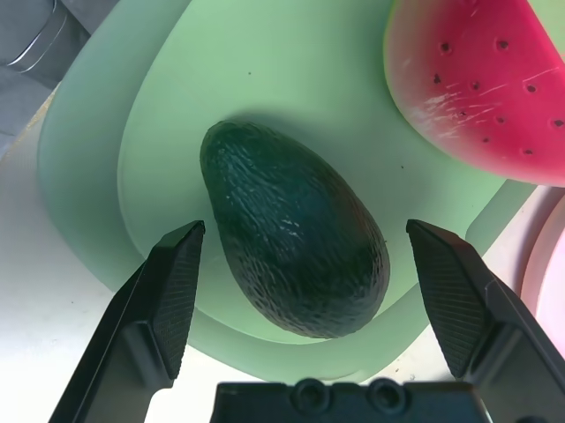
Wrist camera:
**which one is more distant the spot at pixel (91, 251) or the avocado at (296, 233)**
spot at pixel (91, 251)

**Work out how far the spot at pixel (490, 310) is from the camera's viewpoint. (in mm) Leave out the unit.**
78

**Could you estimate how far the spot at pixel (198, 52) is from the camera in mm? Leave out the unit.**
130

